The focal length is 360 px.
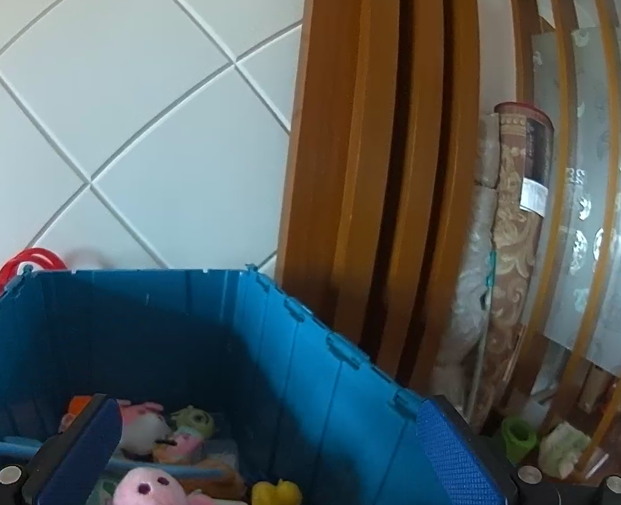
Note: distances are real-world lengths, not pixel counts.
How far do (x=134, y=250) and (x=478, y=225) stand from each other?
0.88m

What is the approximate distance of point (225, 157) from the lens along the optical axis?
2.504 feet

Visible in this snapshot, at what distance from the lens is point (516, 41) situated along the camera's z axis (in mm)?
1061

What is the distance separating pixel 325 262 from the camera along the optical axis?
78.7 cm

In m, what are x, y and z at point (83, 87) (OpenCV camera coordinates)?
(-0.470, -0.373, 0.602)

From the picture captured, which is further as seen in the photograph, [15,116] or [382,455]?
[15,116]

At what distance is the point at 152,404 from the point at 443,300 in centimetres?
74.3

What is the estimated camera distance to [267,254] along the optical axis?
849 millimetres

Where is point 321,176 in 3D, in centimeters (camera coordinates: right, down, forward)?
(2.4, -15.9, 74.1)

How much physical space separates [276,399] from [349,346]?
0.16m

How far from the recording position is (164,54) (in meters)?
0.66

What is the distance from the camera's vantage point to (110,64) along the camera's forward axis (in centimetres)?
61.6

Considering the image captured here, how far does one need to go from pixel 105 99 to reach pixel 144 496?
752 mm

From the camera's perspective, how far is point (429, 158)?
0.79 metres

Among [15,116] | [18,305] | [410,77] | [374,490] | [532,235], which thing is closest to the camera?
[374,490]

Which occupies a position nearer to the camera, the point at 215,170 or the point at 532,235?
the point at 215,170

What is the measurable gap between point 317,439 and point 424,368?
0.68 m

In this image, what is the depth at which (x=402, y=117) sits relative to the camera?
776 millimetres

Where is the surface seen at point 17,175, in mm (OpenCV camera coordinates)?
(-621, -190, 576)

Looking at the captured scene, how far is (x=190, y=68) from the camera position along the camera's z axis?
0.69m

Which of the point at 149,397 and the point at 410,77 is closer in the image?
the point at 149,397

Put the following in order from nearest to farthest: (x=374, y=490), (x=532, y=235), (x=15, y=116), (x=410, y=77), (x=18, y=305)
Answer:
(x=374, y=490) < (x=18, y=305) < (x=15, y=116) < (x=410, y=77) < (x=532, y=235)

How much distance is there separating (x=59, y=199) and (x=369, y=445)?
2.442 feet
